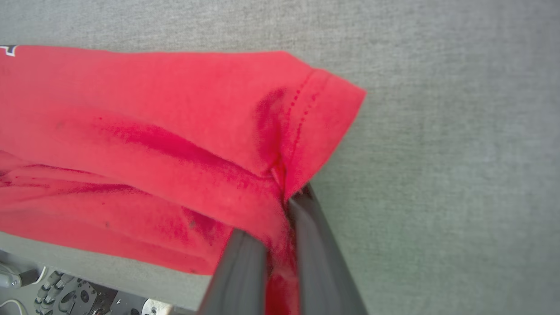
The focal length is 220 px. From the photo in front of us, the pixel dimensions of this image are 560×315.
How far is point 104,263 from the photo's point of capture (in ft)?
0.548

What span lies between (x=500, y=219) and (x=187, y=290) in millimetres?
182

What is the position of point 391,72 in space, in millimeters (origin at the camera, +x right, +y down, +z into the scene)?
(50, -39, 99)

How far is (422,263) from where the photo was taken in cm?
10.5

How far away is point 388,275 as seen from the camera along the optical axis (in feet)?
0.360

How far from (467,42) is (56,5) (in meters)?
0.258

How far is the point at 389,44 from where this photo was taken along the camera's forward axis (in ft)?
0.321

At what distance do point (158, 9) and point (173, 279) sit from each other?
17.3 cm

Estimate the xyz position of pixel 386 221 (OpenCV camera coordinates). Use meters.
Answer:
(0.051, 0.031, 0.106)

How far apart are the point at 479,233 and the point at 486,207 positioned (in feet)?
0.041

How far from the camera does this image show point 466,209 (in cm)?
9.7

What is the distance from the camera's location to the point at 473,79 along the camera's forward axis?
3.60 inches

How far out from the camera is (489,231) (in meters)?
0.096

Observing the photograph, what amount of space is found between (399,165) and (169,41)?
139 mm

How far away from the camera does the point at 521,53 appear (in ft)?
0.282

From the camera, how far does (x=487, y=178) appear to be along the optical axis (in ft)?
0.308

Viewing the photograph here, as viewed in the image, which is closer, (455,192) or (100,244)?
(455,192)

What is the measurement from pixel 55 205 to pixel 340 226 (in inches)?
7.67

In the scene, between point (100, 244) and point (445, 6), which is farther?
point (100, 244)

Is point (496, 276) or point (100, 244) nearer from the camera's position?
point (496, 276)

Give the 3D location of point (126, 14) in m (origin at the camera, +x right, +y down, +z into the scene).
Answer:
(-0.095, -0.088, 0.130)
